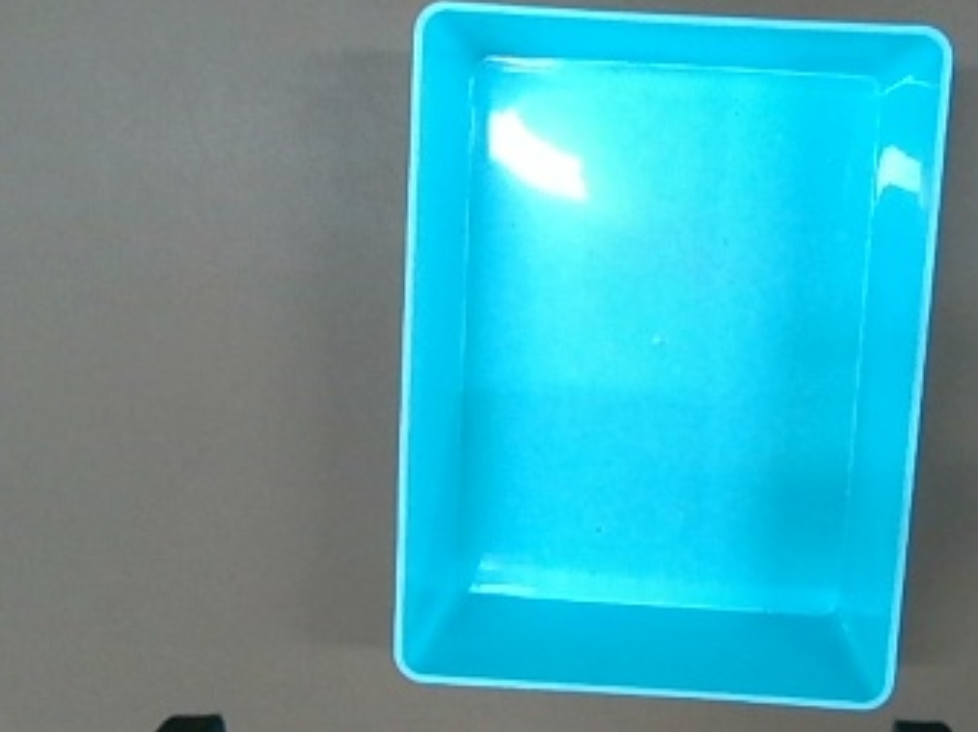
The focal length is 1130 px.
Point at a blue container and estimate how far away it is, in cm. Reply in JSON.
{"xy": [672, 212], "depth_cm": 60.6}
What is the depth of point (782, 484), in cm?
62.6
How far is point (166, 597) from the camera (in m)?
0.641
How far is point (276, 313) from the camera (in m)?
0.618
